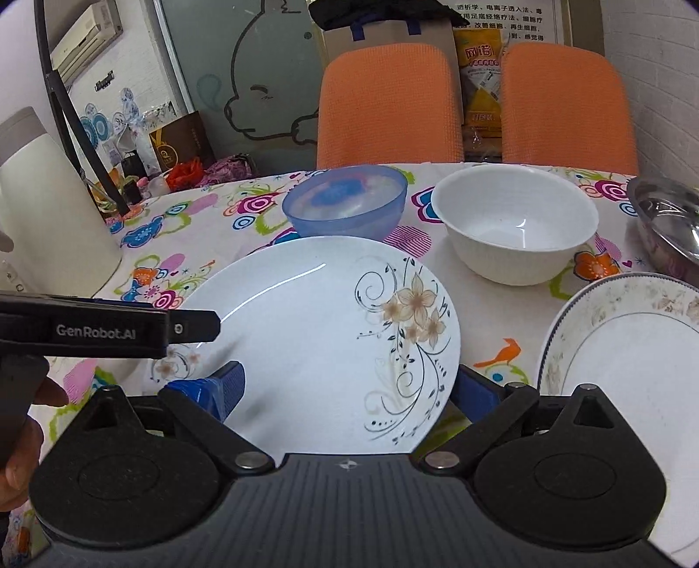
Query: The blue bowl located at 345,203 — depth (mm)? Just the number.
Result: 284
Query: Is point 142,174 nearer the camera than the floral plate located at 323,341, or is it the reverse?
Result: floral plate located at 323,341
Query: Which is nearer to the camera, would you say: the white bowl located at 516,223 or point 434,135?
Result: white bowl located at 516,223
Query: what depth is point 492,100 at
(Unit: mm) Just the number.
Result: 869
Query: What depth does the camera see point 275,140 at (mm)? Just the number.
Result: 1415
